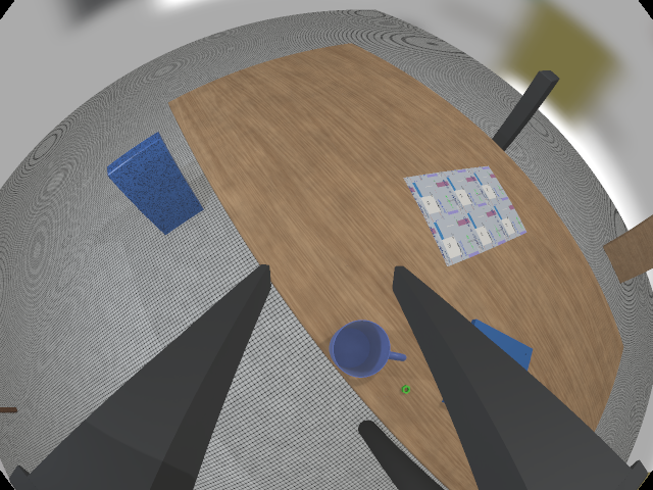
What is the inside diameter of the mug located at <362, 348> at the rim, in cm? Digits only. 7.0
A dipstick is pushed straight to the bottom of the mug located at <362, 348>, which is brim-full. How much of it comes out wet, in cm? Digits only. 8.7
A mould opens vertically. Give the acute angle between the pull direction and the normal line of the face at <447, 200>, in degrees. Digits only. 0
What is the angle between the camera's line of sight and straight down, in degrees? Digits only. 23
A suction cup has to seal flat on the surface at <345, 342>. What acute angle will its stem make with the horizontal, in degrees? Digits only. 90
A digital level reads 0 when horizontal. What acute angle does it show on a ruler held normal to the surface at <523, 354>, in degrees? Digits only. 90
